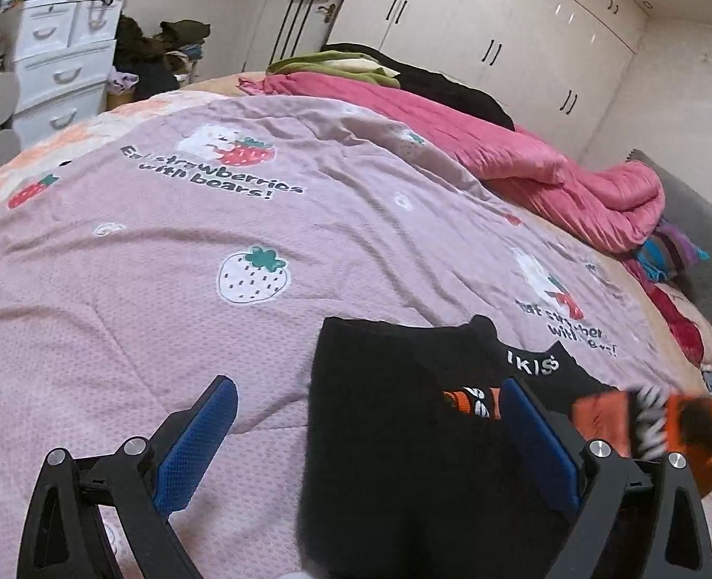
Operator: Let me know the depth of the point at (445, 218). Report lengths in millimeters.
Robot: Approx. 498 mm
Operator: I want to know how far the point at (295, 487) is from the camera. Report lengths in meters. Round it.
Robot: Approx. 0.15 m
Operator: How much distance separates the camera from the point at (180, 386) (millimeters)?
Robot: Approx. 173 mm
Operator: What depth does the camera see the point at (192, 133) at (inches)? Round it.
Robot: Approx. 17 in
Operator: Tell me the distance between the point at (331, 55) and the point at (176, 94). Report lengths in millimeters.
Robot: Approx. 589 mm
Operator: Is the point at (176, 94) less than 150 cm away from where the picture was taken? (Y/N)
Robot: Y
